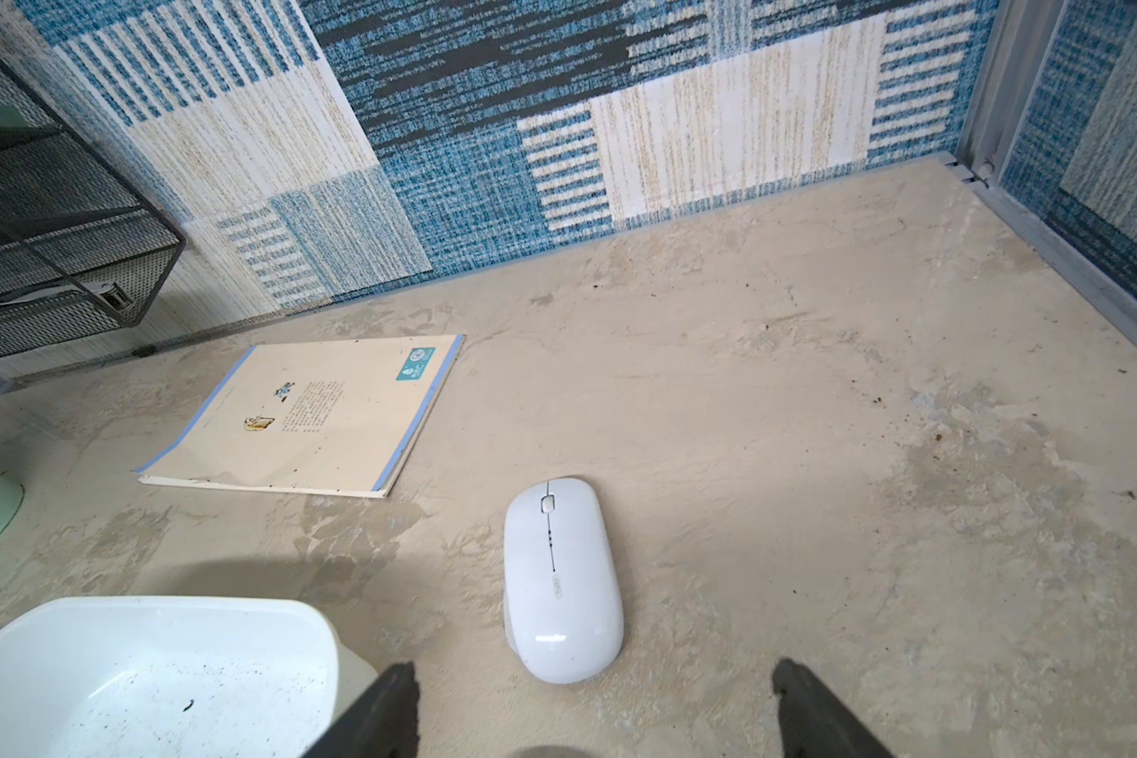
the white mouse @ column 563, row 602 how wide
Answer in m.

About 0.059 m.

